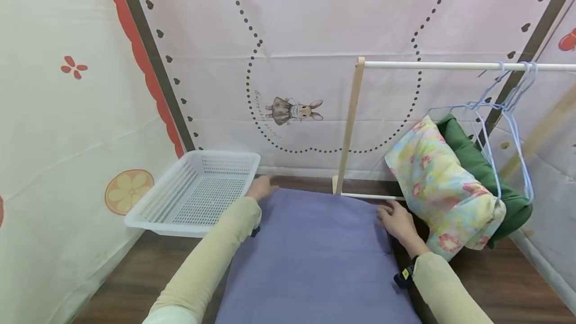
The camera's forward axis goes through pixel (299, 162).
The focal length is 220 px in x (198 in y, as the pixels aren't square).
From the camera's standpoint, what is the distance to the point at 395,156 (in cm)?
68.5

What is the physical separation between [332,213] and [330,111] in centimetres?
33.3

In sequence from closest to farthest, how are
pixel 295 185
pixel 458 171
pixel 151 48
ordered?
1. pixel 458 171
2. pixel 151 48
3. pixel 295 185

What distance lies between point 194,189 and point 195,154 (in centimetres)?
13.9

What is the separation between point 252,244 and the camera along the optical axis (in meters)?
0.562

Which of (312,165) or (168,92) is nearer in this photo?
(168,92)

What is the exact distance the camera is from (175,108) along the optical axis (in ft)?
2.204

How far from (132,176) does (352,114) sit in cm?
56.9

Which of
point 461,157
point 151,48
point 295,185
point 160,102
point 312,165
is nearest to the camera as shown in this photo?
point 461,157

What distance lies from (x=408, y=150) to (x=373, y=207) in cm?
21.4

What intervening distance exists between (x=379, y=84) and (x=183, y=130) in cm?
62.8

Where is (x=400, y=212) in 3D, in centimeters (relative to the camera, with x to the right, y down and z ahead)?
(23.9, 13.2, 51.9)

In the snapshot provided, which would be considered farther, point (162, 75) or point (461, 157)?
point (162, 75)

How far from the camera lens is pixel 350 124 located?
51.1cm

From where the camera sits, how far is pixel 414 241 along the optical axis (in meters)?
0.450

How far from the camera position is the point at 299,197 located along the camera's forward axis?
665 mm

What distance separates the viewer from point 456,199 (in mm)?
444

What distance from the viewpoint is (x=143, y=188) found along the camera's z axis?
0.592 meters

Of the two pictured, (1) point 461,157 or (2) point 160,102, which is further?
(2) point 160,102

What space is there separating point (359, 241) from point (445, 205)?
0.217m

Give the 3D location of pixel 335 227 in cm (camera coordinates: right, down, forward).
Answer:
(9.6, 19.3, 58.1)

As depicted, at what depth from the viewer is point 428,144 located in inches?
22.08

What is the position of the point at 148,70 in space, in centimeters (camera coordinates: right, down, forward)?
(-39.0, -26.4, 56.8)
